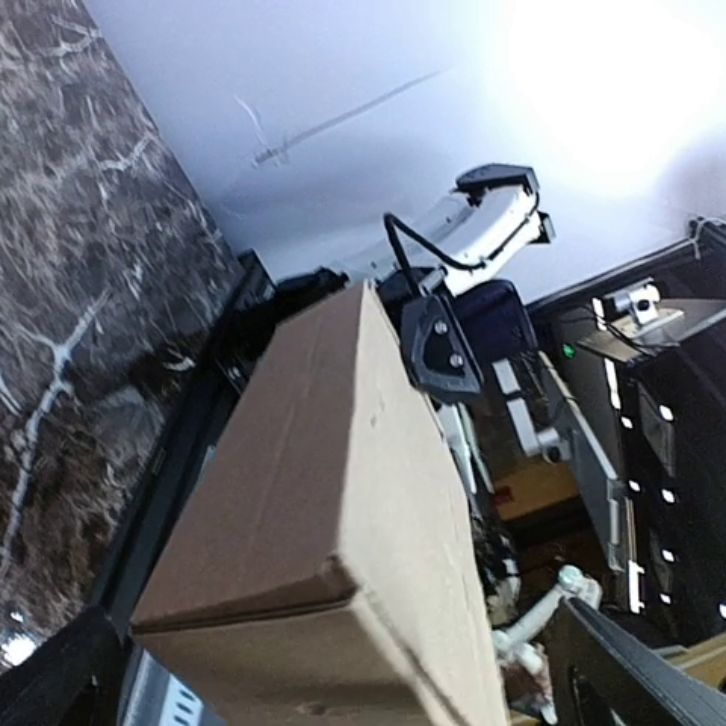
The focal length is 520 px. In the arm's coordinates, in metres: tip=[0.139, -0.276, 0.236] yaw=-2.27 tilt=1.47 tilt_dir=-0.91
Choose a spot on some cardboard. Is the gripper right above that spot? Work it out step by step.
Cardboard: at (312, 596)
Where the gripper would land: (336, 640)
Error right in the image: about -0.021 m
Error up in the image: about -0.001 m
Image right, in the arm's axes = (cos(yaw), sin(yaw)) = (cos(-2.27), sin(-2.27)) = (-0.644, -0.765)
Image up, in the arm's axes = (-sin(yaw), cos(yaw)) = (0.765, -0.644)
Move = error right * image right + error up * image up = -0.021 * (-0.644, -0.765) + (-0.001) * (0.765, -0.644) = (0.013, 0.017) m
New position = tip + move = (0.139, -0.276) + (0.013, 0.017) = (0.152, -0.259) m
Length of the move = sqrt(0.013^2 + 0.017^2) = 0.021 m
Lined up (within 0.02 m)? 0.021 >= 0.02, so no
